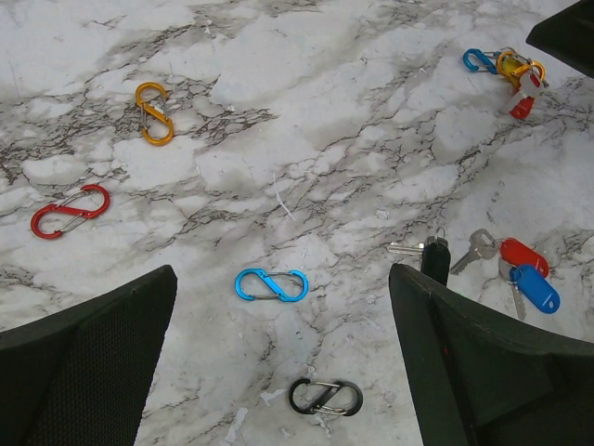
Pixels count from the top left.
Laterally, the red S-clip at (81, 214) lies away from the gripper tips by 13.9 centimetres to the left.
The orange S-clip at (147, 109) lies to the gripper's left.
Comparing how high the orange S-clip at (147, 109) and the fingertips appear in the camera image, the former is higher.
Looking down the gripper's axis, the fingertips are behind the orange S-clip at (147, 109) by 16.1 centimetres.
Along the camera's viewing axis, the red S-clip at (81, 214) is 24.3 centimetres out.
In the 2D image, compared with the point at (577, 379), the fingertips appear higher.
